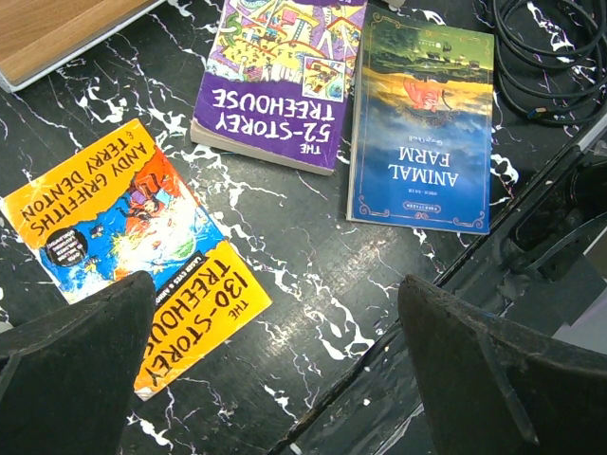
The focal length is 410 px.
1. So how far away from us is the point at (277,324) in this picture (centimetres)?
About 37.1 cm
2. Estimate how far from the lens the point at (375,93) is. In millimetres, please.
About 397 mm
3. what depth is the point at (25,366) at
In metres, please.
About 0.071 m
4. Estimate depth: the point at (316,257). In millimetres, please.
About 384 mm
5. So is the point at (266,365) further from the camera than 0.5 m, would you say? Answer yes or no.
No
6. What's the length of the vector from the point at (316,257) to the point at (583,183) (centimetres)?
About 27.9 cm
